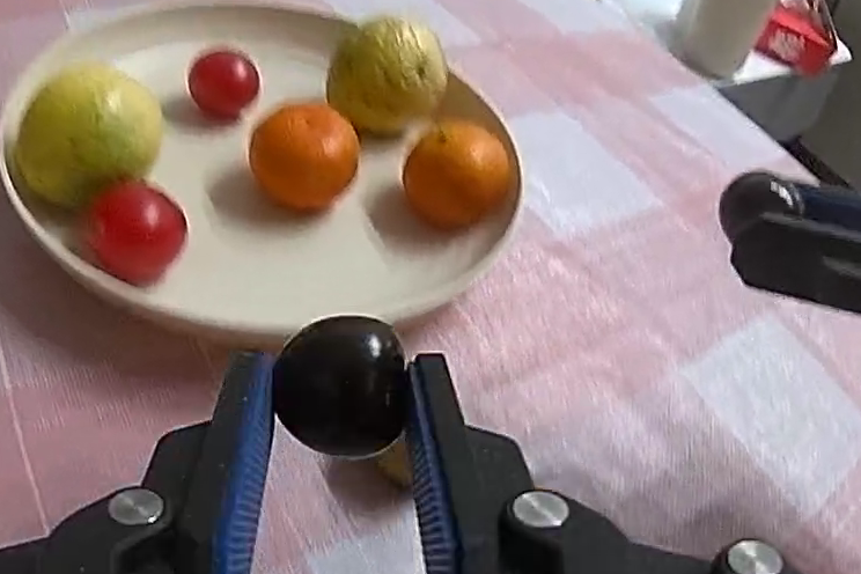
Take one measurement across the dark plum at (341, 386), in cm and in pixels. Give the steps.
True span ≈ 2.5 cm
Opposite edges: (341, 316), (341, 458)
Span in pixels = 458 - 316 = 142 px
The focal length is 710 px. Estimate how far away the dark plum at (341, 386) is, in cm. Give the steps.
Distance from the camera = focal length × true span / span in pixels = 710 × 2.5 / 142 = 12.5 cm
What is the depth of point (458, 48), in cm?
39.7
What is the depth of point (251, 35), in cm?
33.5
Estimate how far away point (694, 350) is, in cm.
24.5
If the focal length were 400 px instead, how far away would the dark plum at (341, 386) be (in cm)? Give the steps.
Distance from the camera = focal length × true span / span in pixels = 400 × 2.5 / 142 = 7.0 cm
